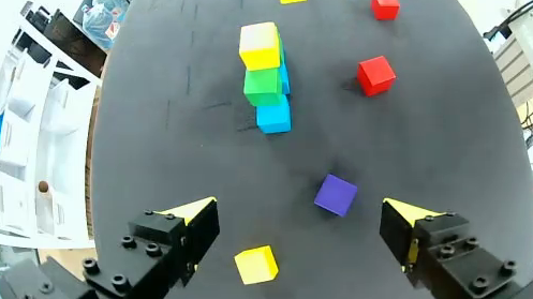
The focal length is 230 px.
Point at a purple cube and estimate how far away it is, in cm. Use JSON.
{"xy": [335, 197], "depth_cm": 18.9}
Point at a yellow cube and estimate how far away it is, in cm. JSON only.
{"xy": [256, 264], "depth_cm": 17.4}
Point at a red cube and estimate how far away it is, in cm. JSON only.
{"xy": [385, 1], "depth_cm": 25.9}
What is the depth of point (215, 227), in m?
0.097
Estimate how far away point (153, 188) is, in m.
0.234
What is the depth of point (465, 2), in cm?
125.3
